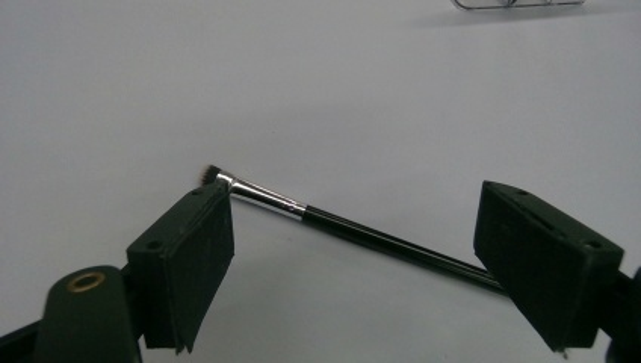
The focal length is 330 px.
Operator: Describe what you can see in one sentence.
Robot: A slim brush with dark bristles and a shiny metal collar lies diagonally on a plain pale surface between my two dark gripper fingers, with part of a clear object at the top edge.
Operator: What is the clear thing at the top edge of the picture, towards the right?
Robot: It's a clear, transparent object with a rounded corner, only partly in view.
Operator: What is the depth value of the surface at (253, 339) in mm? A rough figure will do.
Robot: It's roughly 114 mm from the lens.
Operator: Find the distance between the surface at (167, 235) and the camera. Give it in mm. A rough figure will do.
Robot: It's 68 mm away.
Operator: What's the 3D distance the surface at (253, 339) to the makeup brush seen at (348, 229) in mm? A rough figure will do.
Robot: Estimated: 56 mm.
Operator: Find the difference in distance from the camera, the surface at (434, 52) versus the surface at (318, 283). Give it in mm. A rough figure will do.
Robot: 90 mm more distance.
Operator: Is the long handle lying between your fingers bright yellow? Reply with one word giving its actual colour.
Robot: Black
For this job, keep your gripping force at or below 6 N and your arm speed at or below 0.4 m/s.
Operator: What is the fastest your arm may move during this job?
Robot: My arm may move at up to 0.4 m/s.
